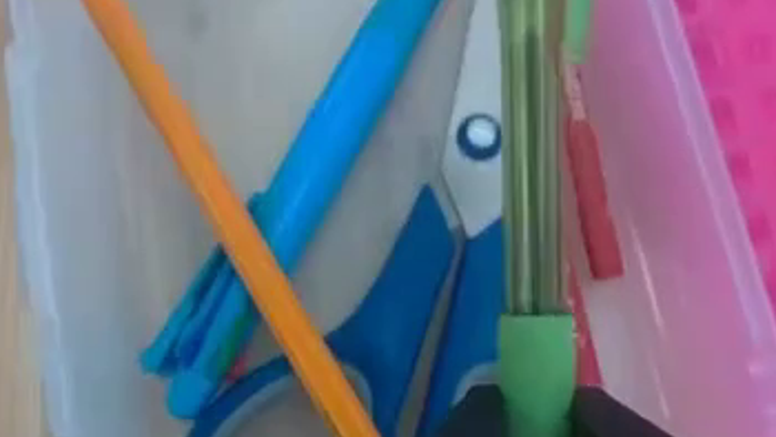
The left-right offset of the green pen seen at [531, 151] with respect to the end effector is 0.2cm left.
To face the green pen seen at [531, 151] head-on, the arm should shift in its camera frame up.
